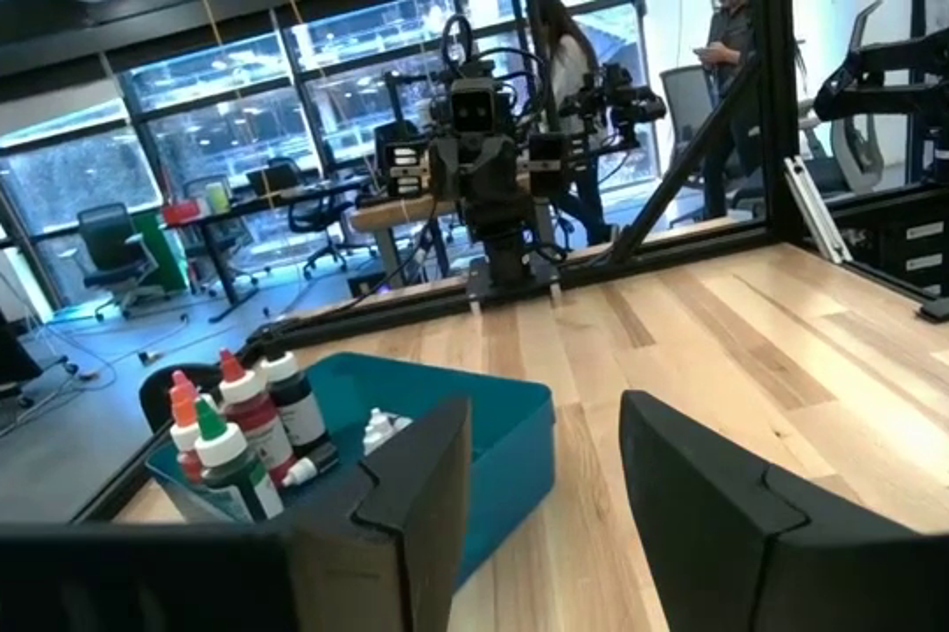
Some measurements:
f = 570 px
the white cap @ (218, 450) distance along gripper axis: 19.9 cm
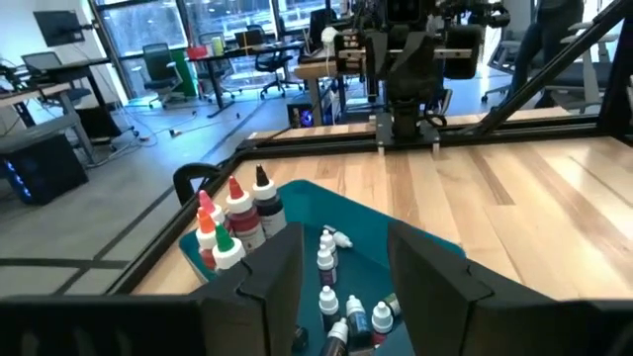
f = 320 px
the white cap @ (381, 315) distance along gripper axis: 11.7 cm
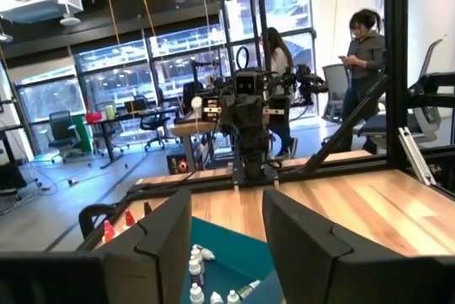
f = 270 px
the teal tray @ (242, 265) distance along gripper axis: 24.6 cm
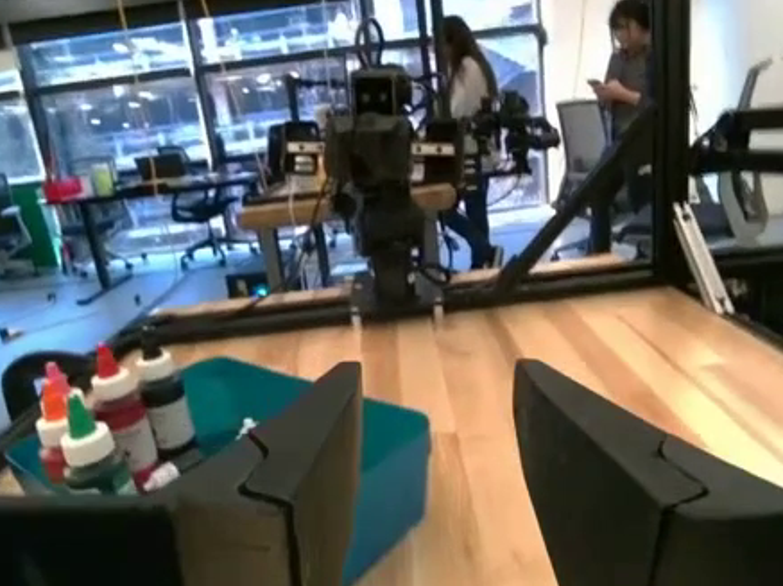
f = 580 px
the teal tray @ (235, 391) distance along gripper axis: 36.3 cm
